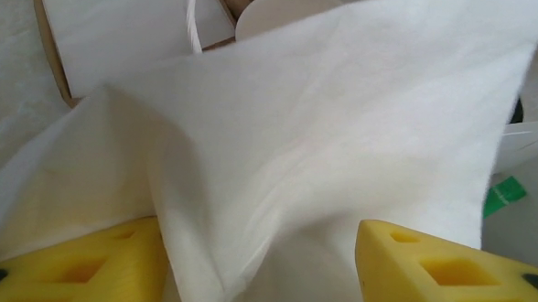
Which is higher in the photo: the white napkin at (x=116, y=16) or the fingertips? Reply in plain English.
The white napkin at (x=116, y=16) is higher in the photo.

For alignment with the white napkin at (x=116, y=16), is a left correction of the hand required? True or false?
true

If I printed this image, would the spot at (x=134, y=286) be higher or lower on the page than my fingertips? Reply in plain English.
In the image, the spot at (x=134, y=286) appears lower than the fingertips.

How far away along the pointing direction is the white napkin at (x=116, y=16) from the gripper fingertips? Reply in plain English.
Approximately 0.376 metres.

